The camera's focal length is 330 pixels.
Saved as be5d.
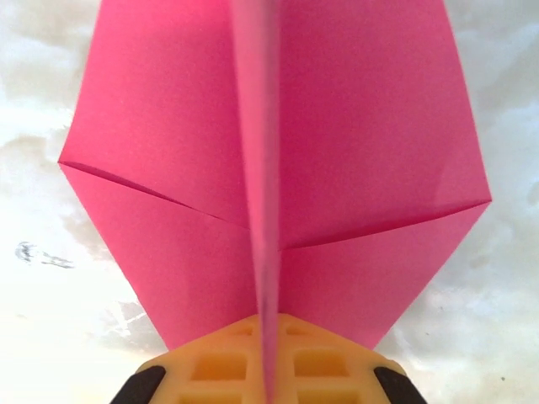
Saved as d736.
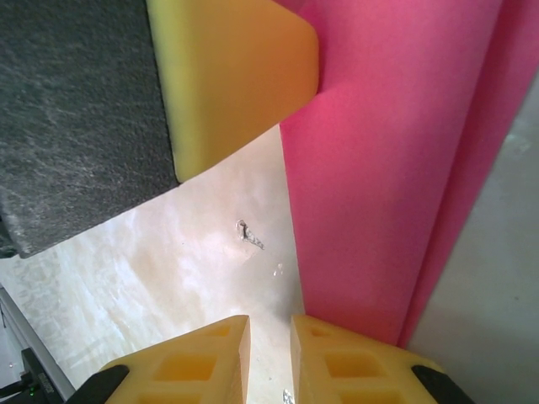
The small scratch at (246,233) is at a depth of 4.2 inches.
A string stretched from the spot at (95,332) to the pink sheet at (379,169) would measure 9.3 inches.
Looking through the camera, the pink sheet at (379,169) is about 2.9 inches away.
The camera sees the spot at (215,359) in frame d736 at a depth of 2.7 inches.
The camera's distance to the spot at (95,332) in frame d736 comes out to 9.1 inches.
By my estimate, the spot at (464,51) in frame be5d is 3.0 inches from the camera.
